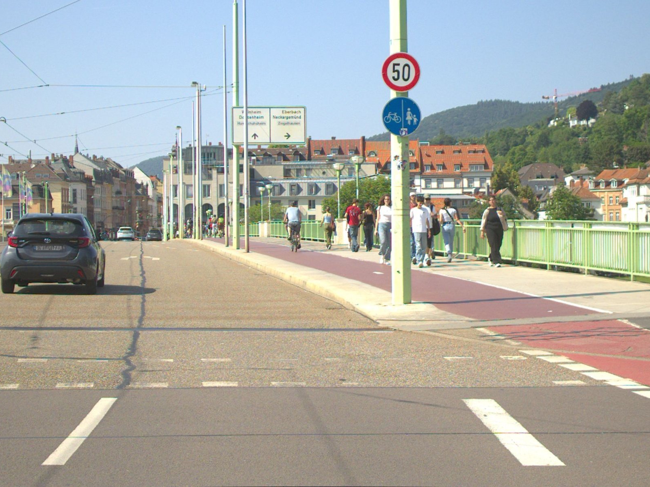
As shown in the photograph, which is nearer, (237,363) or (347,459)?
(347,459)

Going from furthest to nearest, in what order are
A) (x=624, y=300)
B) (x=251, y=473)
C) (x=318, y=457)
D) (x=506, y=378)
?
(x=624, y=300)
(x=506, y=378)
(x=318, y=457)
(x=251, y=473)

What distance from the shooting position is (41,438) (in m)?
9.19

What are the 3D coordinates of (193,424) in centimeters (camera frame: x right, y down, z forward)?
(-92, 126, 976)

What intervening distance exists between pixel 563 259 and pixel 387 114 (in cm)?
989

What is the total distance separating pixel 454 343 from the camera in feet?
51.3

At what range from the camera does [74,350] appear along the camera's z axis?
48.1 ft

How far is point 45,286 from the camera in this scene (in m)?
25.4

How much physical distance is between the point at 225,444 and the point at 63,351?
582cm

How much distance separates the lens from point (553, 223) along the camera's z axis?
29.9m

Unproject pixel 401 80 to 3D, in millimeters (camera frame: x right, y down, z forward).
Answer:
(1139, -2407, 20740)

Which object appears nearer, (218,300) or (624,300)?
(624,300)

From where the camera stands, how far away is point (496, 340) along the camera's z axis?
53.5 feet

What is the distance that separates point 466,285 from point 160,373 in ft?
38.4

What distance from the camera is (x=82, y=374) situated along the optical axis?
493 inches

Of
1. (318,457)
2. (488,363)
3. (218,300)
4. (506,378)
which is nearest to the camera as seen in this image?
(318,457)

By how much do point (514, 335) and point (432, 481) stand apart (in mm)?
8923

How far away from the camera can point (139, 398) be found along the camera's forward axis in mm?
11143

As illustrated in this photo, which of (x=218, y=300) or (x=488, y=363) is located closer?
(x=488, y=363)

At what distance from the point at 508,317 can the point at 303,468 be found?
10.8 m

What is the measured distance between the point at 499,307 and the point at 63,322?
6206 mm

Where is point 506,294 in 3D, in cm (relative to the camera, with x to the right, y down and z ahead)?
(281, 78, 2156)

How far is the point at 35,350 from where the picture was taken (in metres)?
14.5
